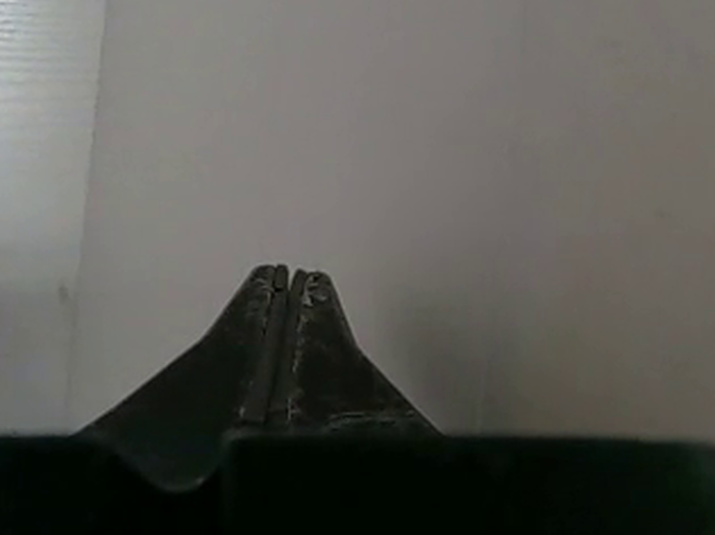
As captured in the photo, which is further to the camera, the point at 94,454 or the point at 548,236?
the point at 548,236

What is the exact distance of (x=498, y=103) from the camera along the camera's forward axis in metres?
0.132

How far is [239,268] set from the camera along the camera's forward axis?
209mm

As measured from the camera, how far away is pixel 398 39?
0.154 metres

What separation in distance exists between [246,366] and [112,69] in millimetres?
229

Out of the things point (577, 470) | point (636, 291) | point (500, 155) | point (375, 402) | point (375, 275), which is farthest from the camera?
point (375, 275)

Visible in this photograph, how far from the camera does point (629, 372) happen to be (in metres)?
0.112

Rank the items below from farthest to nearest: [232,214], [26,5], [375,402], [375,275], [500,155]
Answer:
[26,5] > [232,214] > [375,275] > [500,155] > [375,402]

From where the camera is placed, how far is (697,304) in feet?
0.340

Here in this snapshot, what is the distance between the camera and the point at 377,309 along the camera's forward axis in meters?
0.158

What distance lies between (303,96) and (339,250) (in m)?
0.036

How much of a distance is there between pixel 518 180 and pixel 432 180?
2.0cm

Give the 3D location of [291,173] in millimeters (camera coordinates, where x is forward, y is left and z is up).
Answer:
(187, 14, 20)

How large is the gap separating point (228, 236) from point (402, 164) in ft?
0.242

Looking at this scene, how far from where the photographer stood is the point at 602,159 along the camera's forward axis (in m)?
0.115

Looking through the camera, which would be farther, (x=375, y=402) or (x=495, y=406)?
(x=495, y=406)

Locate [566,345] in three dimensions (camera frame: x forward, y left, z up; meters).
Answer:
(0.121, -0.028, -0.010)

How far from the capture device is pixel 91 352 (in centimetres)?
30.8

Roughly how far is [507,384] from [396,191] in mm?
41

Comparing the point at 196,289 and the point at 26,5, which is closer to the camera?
the point at 196,289

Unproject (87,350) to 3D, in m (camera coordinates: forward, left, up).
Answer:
(0.314, 0.095, -0.029)

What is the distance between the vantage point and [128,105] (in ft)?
0.934
